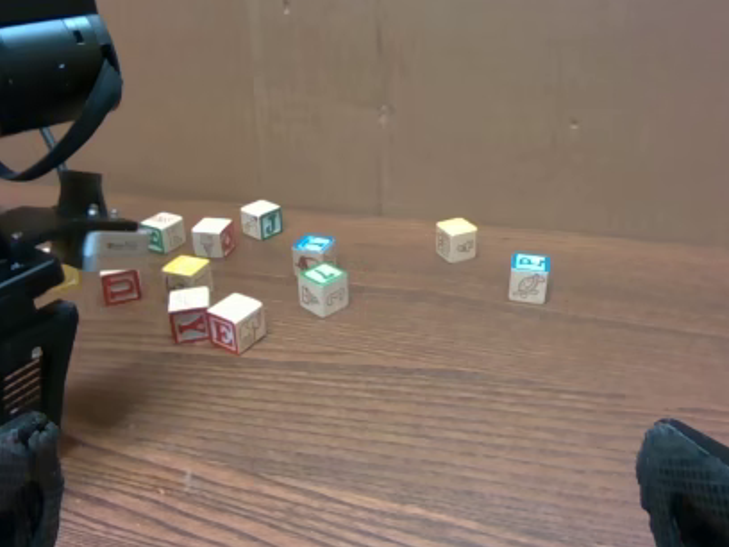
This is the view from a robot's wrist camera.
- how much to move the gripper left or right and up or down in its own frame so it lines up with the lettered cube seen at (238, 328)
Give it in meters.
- 0.091 metres left and 0.163 metres down
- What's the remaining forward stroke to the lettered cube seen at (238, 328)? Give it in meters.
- about 0.278 metres
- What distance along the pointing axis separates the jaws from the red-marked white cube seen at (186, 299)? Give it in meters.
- about 0.304 metres
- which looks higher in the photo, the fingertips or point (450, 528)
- the fingertips
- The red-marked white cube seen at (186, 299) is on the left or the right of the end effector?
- left
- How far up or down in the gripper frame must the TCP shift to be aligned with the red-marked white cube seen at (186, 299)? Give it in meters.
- 0.155 metres down
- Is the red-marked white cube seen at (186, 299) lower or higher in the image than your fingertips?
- higher
